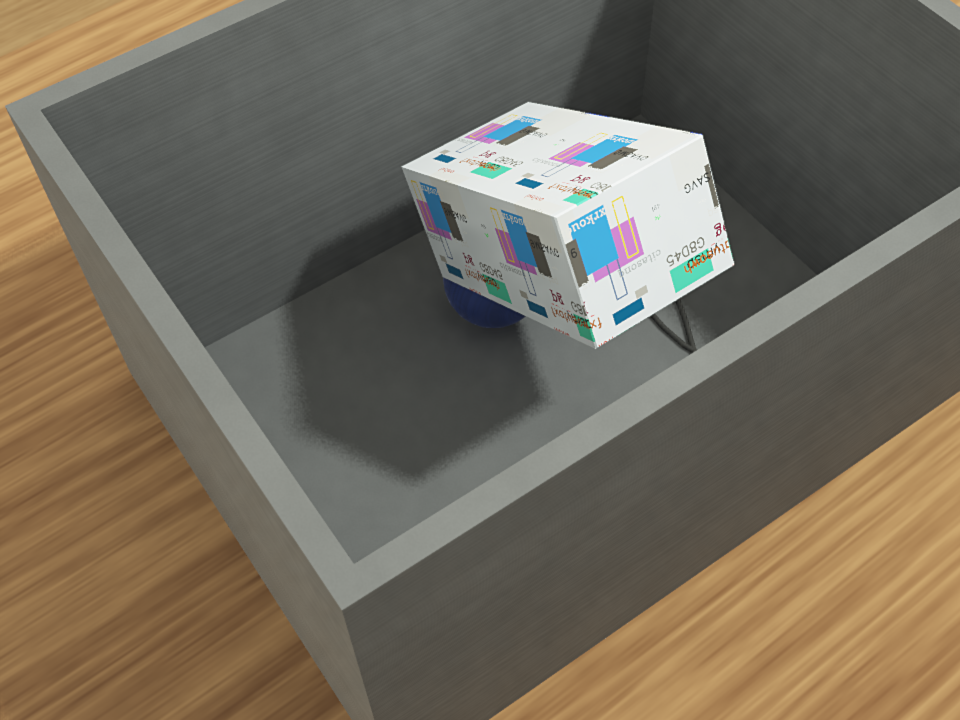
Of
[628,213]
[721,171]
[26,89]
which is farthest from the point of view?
[26,89]

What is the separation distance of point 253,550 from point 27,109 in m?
0.24

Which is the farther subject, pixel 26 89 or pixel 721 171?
pixel 26 89

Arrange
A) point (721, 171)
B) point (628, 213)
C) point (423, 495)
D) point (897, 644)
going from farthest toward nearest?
point (721, 171) > point (423, 495) > point (897, 644) > point (628, 213)

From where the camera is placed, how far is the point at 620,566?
1.838 ft

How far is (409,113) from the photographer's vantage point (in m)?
0.70

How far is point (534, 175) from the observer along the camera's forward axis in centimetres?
58.2

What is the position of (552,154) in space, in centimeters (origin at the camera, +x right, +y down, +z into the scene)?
(3.6, -10.2, 60.0)

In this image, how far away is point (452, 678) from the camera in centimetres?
53.0

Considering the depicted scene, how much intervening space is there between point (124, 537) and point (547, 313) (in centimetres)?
27.4

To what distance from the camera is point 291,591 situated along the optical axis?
21.21 inches

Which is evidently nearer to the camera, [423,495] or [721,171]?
[423,495]

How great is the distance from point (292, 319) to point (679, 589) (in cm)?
28.8

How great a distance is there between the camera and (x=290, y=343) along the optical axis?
29.11 inches

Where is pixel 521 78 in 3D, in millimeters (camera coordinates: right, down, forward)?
(25, -173, 739)

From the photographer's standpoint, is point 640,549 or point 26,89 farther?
point 26,89

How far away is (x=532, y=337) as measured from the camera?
73.8 cm

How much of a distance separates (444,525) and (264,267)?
33.5cm

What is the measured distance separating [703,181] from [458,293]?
190mm

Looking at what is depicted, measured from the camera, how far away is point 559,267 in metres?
0.55

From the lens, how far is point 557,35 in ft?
2.40

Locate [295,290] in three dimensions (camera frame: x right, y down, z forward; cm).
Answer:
(-11.5, -4.3, 75.3)

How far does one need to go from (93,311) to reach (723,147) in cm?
41.6
